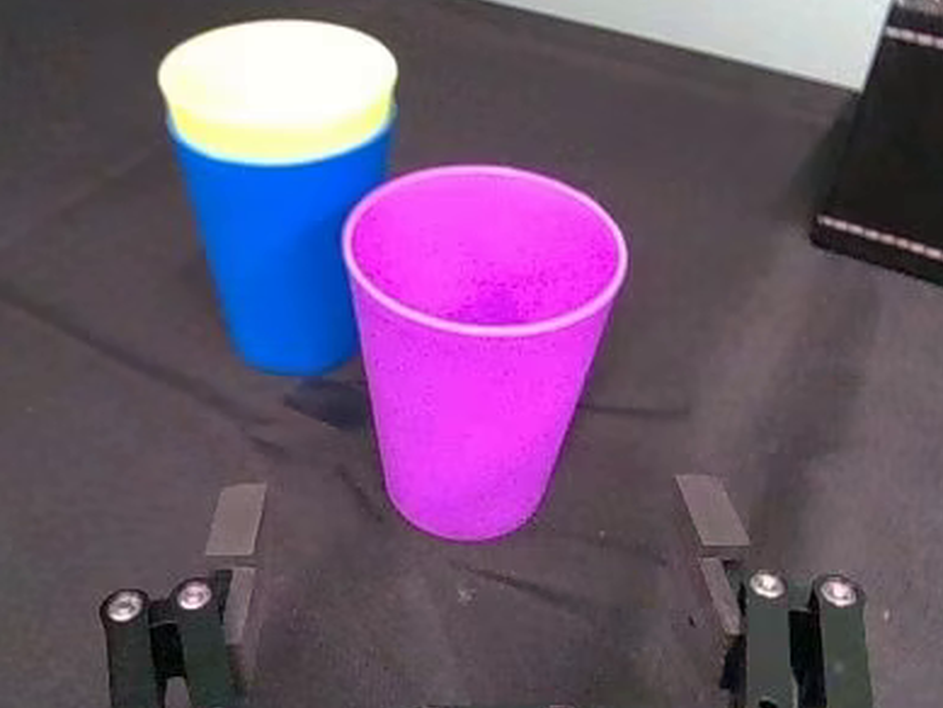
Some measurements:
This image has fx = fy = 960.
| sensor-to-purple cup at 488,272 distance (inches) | 10 |
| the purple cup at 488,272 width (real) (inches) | 2 |
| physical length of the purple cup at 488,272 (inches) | 4 |
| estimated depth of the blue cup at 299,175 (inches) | 10 |
